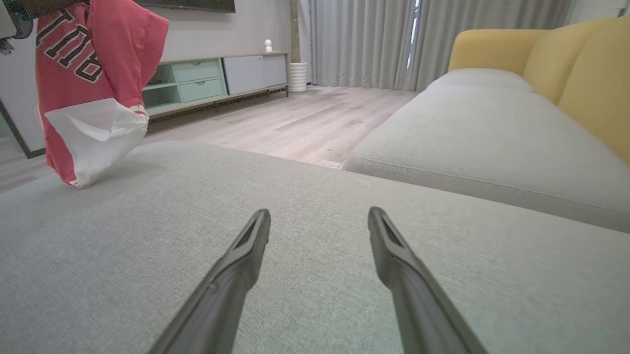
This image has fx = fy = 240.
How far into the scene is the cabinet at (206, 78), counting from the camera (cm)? 205.2 cm
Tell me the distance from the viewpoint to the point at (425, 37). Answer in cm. 291.1 cm
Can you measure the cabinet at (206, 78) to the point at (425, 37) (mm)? 2614 mm
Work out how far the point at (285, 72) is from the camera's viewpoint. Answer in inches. 111.8 in
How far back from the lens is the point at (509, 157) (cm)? 43.9 cm
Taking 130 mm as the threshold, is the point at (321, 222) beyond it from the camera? yes
